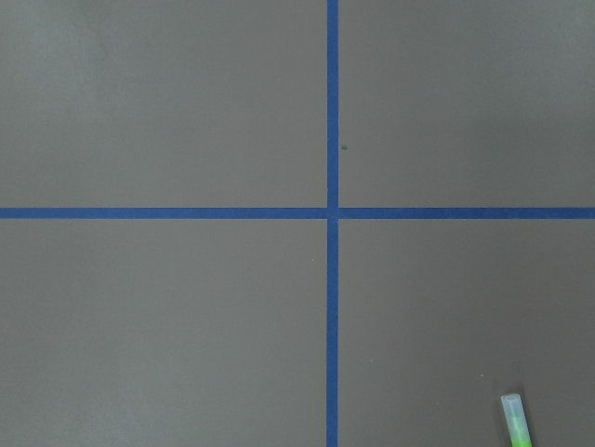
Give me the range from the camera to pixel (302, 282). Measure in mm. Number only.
389
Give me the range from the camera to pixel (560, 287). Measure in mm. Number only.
376
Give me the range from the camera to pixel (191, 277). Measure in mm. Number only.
394
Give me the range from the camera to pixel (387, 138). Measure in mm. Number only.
388
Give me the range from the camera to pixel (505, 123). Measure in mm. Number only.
383
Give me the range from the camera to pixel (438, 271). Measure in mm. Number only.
383
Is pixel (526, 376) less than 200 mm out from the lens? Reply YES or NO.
NO
